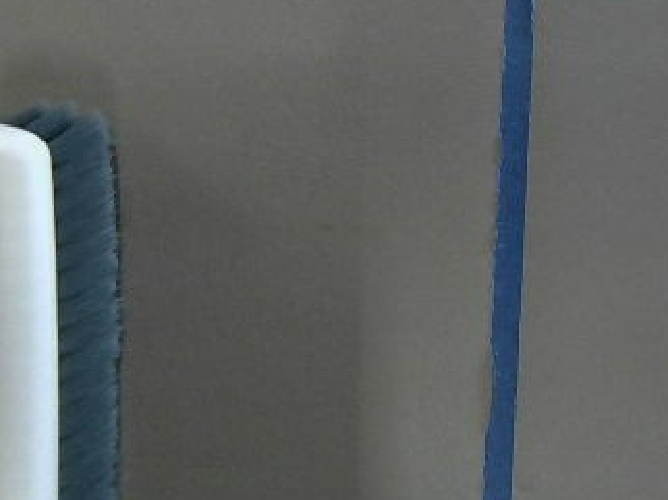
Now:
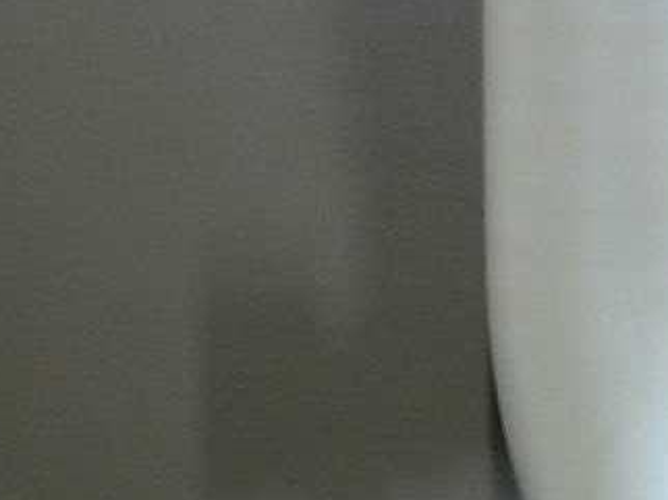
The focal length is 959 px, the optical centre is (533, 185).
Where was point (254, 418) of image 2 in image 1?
out of view
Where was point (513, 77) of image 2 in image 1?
out of view
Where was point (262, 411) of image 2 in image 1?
out of view
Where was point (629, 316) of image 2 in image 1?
out of view
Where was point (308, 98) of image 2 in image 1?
out of view
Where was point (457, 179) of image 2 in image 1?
out of view
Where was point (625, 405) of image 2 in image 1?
out of view
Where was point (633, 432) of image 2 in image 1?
out of view
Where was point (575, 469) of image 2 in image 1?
out of view
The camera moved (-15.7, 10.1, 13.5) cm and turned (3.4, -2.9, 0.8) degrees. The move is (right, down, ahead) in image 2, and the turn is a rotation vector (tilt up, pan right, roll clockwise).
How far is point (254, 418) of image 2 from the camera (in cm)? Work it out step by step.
In image 1: out of view, so can't triangulate
Estimated depth ≈ 20.0 cm
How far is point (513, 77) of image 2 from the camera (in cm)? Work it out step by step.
In image 1: out of view, so can't triangulate
Estimated depth ≈ 14.7 cm
